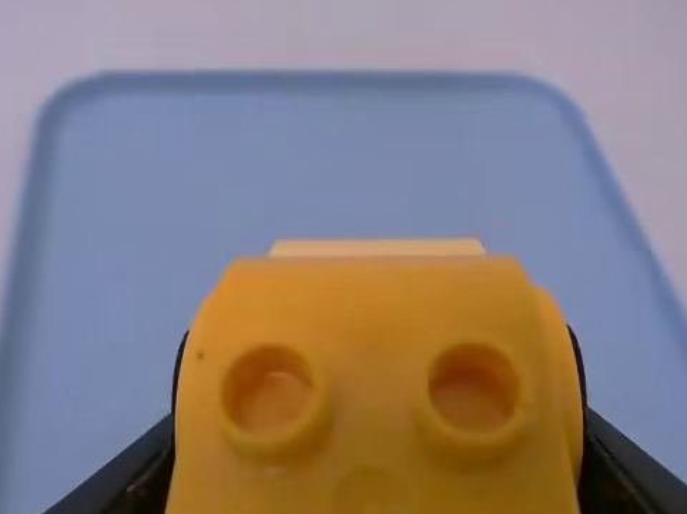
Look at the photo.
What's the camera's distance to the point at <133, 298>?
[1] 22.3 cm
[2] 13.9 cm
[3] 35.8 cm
1
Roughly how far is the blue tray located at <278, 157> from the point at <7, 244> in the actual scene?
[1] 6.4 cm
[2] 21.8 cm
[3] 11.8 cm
3
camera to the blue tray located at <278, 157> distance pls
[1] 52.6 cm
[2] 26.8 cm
2
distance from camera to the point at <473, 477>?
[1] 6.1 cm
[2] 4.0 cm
1
